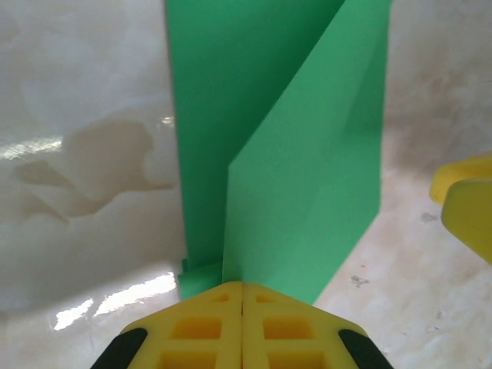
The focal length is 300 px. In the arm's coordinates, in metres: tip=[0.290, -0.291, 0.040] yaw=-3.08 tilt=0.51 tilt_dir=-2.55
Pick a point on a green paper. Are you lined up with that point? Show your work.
Green paper: at (303, 196)
Spot straight below the gripper: (218, 268)
Error right in the picture ≈ 0.037 m
Error up in the picture ≈ 0.024 m
Picture right, in the arm's axes = (cos(yaw), sin(yaw)) = (cos(-3.08), sin(-3.08)) = (-0.998, -0.062)
Picture up, in the arm's axes = (-sin(yaw), cos(yaw)) = (0.062, -0.998)
Move = error right * picture right + error up * picture up = 0.037 * (-0.998, -0.062) + 0.024 * (0.062, -0.998) = (-0.035, -0.026) m
New position = tip + move = (0.290, -0.291) + (-0.035, -0.026) = (0.255, -0.317) m
Length of the move = sqrt((-0.035)^2 + (-0.026)^2) = 0.044 m
Lined up (within 0.02 m)? 0.044 >= 0.02, so no
